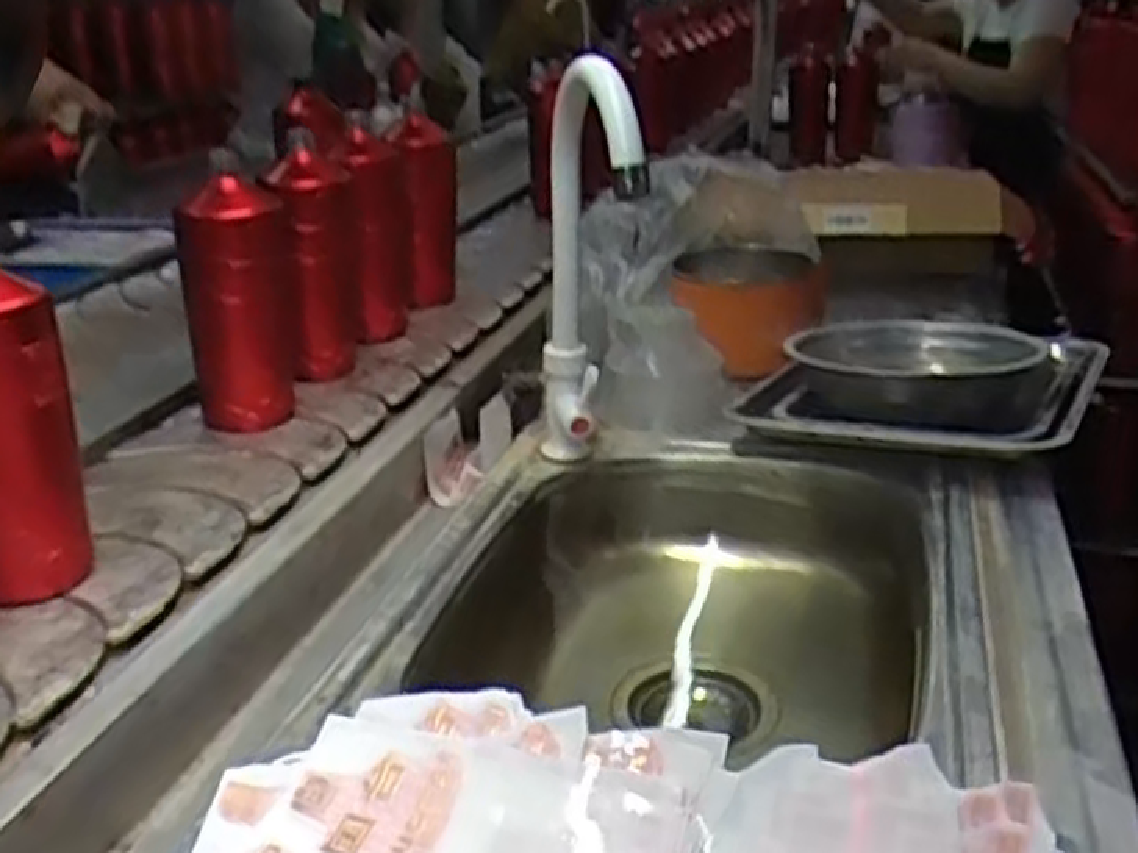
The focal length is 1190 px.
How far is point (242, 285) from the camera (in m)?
0.949
